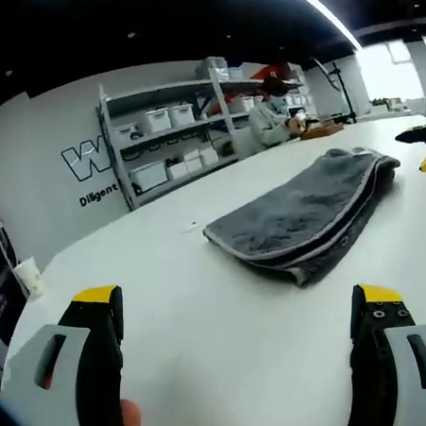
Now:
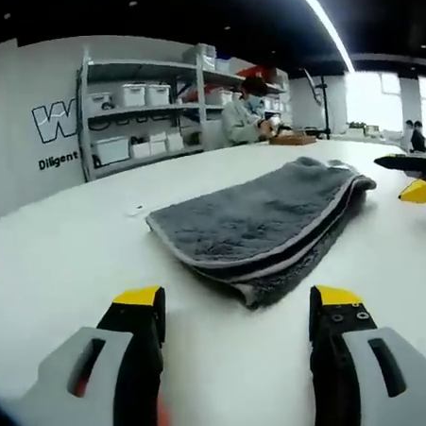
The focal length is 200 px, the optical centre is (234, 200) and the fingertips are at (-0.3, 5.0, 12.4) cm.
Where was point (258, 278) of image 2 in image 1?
[304, 261]
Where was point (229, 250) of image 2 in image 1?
[278, 243]
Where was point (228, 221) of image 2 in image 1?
[272, 220]
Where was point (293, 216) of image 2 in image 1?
[327, 206]
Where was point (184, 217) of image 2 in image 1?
[235, 224]
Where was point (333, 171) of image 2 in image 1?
[358, 158]
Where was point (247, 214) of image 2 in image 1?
[287, 211]
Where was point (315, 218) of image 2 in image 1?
[346, 204]
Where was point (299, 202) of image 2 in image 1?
[331, 192]
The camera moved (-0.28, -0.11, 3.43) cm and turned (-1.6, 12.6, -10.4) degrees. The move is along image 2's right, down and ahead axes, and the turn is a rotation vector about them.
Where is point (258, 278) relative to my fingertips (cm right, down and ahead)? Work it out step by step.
In image 1: (304, 261)
Lens distortion: too large to triangulate
Depth ≈ 12.9 cm
Right of the camera ≈ 1.7 cm
Down from the camera ≈ 5.4 cm
From the fingertips = (right, down, depth) − fingertips = (1.7, 5.4, 12.9) − (-0.3, 5.0, 12.4) = (2.0, 0.4, 0.5) cm
Between the fingers? yes
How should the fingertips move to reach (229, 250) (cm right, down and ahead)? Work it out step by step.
In image 1: (278, 243)
Lens distortion: small
With the camera's turn undone = (278, 243) rotated by (1.6, -12.6, 10.4) degrees = (226, 240)
Disparity in y = 240 − 250 = -10 px
Pixels from centre = 240 − 200 = 40 px
Depth = (focal length × move down − pixels from centre × move ahead) ÷ disparity = (200 × (-0.11) − 40 × 3.43) ÷ (-10) = (-22 − 137.2) ÷ (-10) = -159.2 ÷ (-10) = 15.9 cm
Right of the camera = (x − centre x) × depth ÷ focal length = (229 − 234) × 15.9 ÷ 200 = -0.4 cm
Down from the camera = (y − centre y) × depth ÷ focal length = (250 − 200) × 15.9 ÷ 200 = 4.0 cm
From the fingertips = (right, down, depth) − fingertips = (-0.4, 4.0, 15.9) − (-0.3, 5.0, 12.4) = (-0.1, -1.0, 3.5) cm
Between the fingers? no
